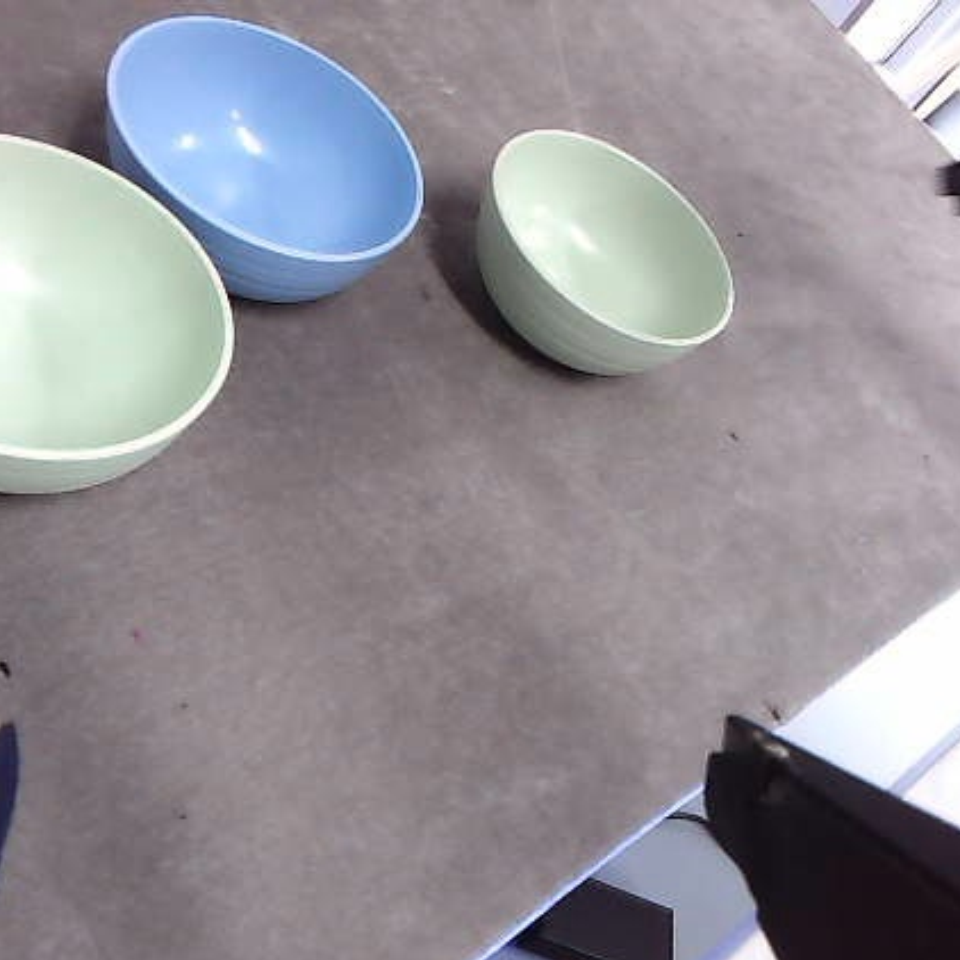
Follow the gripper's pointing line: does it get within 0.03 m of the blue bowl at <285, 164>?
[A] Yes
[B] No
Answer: B
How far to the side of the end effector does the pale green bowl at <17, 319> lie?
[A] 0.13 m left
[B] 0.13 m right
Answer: A
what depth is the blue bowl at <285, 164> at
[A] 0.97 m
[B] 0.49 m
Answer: B
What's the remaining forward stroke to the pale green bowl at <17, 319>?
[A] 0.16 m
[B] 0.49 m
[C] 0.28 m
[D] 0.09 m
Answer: C
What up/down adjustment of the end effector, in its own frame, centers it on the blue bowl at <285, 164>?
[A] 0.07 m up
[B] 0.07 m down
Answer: A
